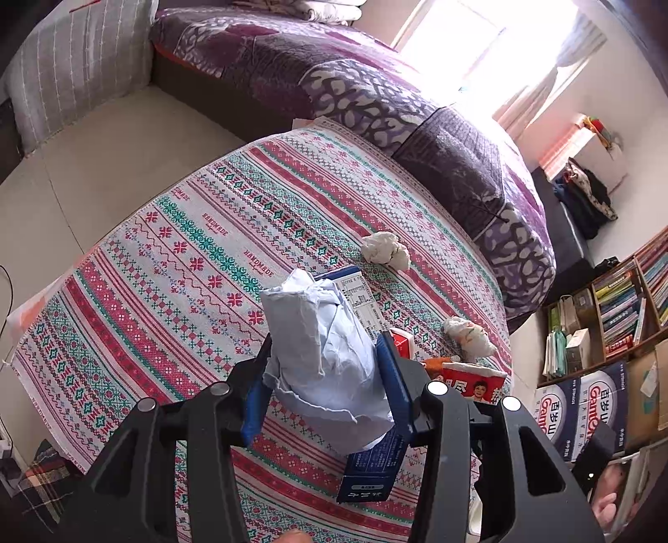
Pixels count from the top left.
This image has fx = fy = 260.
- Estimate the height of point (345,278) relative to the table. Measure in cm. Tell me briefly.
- Measured up from the table, point (345,278) is at 2.9 cm.
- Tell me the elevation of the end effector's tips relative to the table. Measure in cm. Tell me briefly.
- The tool tip's height over the table is 12.6 cm.
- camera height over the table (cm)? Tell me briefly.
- The lens's height over the table is 24.8 cm.
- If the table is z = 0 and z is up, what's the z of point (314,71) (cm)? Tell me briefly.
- Point (314,71) is 5.1 cm above the table.
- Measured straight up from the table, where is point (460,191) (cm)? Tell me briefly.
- Point (460,191) is 3.1 cm above the table.
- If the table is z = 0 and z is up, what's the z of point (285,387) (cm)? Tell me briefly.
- Measured up from the table, point (285,387) is at 15.1 cm.
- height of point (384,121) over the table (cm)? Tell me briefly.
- Measured up from the table, point (384,121) is at 4.0 cm.
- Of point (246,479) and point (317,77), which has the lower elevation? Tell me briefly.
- Of point (246,479) and point (317,77), point (246,479) is lower.
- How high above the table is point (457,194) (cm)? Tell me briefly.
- Point (457,194) is 2.3 cm above the table.
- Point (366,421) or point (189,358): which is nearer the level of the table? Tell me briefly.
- The one that's lower is point (189,358).
